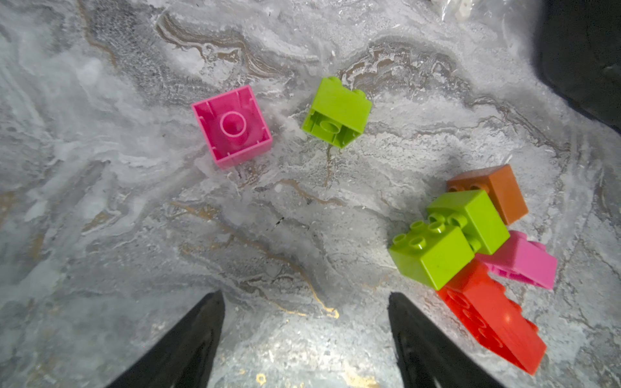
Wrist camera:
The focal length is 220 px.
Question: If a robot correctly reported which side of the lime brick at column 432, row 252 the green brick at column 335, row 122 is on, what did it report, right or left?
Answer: Left

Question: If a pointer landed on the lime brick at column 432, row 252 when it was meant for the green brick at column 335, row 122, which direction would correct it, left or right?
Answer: Left

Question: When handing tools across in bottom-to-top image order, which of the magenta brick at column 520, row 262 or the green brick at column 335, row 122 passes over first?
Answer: The magenta brick

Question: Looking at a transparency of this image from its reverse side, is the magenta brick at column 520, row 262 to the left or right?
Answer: Left

